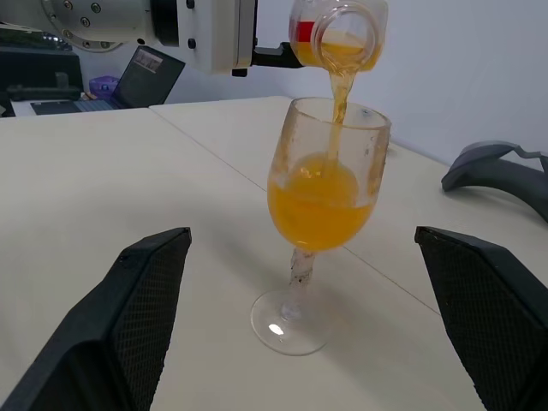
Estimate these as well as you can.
Query: Measure the width of the drink located at (317, 213) from the image. Roughly is fine. Spell it out.
Result: Six centimetres.
Query: Checking: how far is the bottle located at (353, 46) from the drink located at (317, 213)? Roughly is fine. Spell it out.
Result: Ten centimetres.
